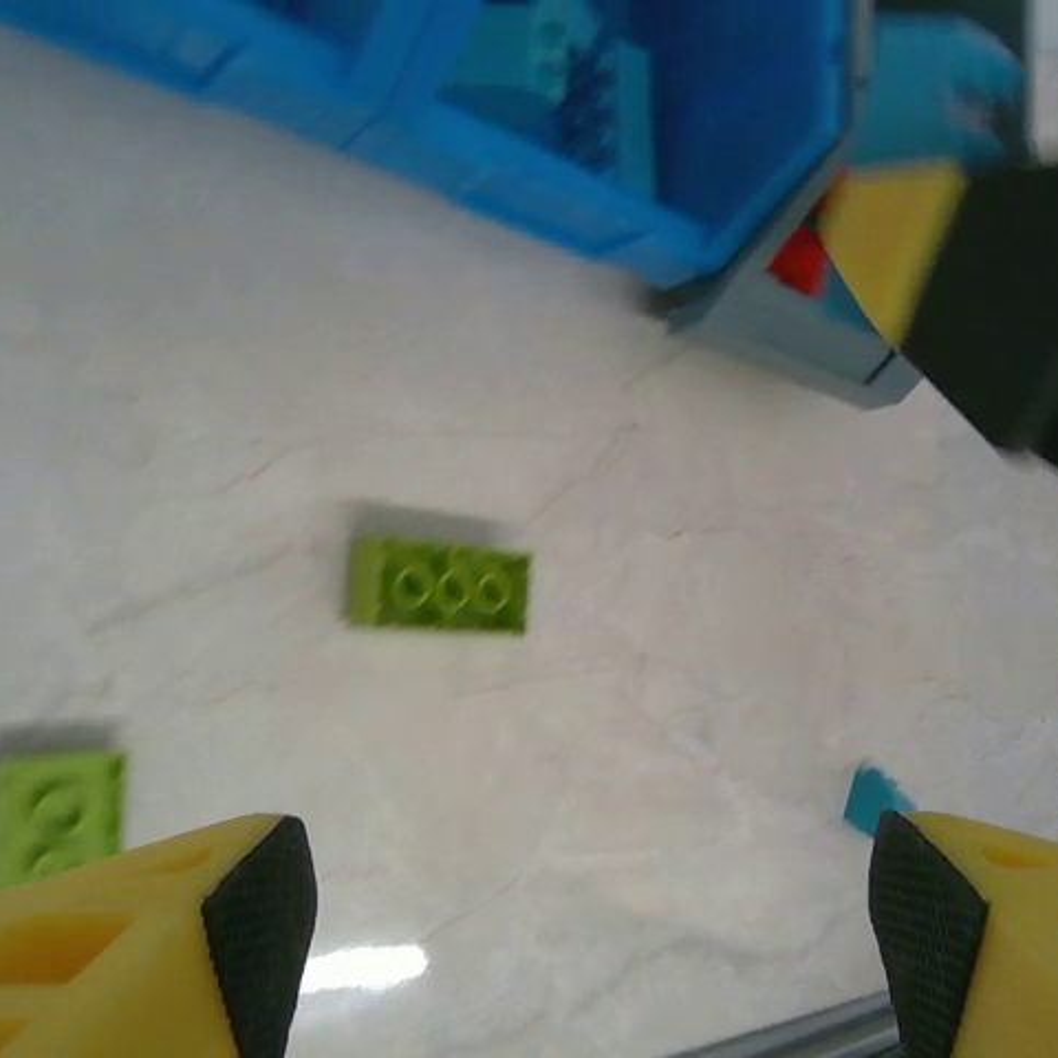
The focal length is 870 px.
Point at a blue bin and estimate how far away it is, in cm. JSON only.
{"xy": [532, 188], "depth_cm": 29.9}
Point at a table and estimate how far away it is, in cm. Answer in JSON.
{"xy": [223, 397], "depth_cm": 27.8}
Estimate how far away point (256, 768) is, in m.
0.278
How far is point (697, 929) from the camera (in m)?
0.402
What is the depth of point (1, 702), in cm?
23.6
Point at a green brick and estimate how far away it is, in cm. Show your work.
Location: (439, 587)
Endpoints: (346, 578), (528, 592)
Span in pixels = sqrt((528 - 346)^2 + (592 - 578)^2) = 183 px
Physical span: about 6.6 cm
Distance from the camera = focal length * physical span / span in pixels = 870 * 6.6 / 183 = 31.4 cm
